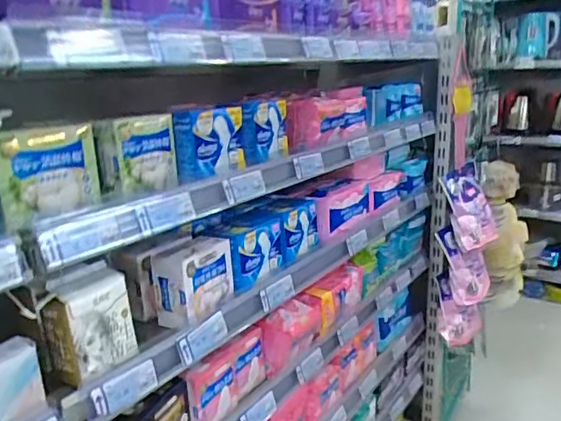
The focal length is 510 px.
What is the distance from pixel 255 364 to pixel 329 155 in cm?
41.0

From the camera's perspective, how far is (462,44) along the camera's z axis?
1.489 meters

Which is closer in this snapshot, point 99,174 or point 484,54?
point 99,174

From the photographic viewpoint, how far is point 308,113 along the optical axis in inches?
36.38

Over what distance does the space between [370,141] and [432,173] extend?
42.5cm

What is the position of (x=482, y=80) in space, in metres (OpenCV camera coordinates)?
(0.634, -0.408, 1.643)

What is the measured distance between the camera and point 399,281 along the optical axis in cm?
143.6

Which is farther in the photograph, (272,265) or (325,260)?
(325,260)

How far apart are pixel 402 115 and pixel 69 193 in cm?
97.7

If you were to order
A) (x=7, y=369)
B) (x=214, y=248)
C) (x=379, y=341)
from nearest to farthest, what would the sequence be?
(x=7, y=369) → (x=214, y=248) → (x=379, y=341)

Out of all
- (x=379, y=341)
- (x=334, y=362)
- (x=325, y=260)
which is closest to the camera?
(x=325, y=260)

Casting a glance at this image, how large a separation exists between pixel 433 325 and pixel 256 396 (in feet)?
3.078

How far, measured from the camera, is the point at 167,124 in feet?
2.239

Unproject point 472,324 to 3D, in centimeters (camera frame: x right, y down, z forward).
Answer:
(60.2, 36.0, 164.0)

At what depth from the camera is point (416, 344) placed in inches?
64.63

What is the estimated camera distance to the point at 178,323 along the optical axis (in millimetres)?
731

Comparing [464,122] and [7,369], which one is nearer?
[7,369]

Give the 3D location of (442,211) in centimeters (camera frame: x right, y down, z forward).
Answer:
(48.0, 0.4, 154.5)

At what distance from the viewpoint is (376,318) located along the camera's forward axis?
1.350 metres

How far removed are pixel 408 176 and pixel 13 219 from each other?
1.076 meters

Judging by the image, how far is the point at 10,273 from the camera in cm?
47.4

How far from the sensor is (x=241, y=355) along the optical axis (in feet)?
2.926

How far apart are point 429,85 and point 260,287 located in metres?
0.833
